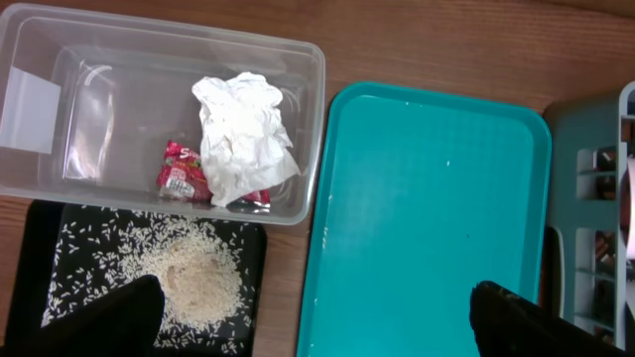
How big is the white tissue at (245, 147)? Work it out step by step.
True size ≈ 13.8 cm
Endpoints: (230, 80), (255, 191)
Size in the image = √((255 − 230)² + (191 − 80)²) = 114 px
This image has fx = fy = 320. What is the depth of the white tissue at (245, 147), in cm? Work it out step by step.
Distance from the camera = focal length × true size / size in the image = 320 × 13.8 / 114 = 38.7 cm
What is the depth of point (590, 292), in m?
0.374
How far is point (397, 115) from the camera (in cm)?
43.2
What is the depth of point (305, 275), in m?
0.411
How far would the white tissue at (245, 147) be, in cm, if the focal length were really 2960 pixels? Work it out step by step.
Distance from the camera = focal length × true size / size in the image = 2960 × 13.8 / 114 = 358.3 cm
